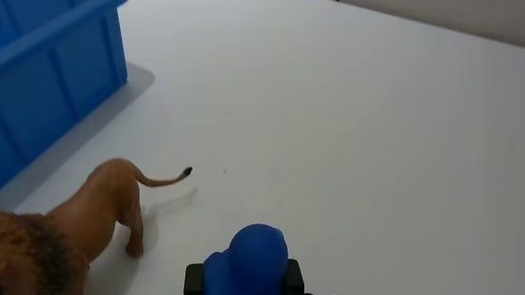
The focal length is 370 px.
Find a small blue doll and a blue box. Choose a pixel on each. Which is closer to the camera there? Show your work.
Small blue doll: pixel (248, 279), depth ≈ 15.0 cm
Blue box: pixel (20, 69), depth ≈ 19.5 cm
Comparison: 15.0 < 19.5
Closer to the camera: small blue doll
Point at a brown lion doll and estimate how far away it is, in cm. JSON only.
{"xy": [48, 249], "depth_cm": 13.2}
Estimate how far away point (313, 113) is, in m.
0.280
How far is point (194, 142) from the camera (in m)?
0.254
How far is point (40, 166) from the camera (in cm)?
23.1
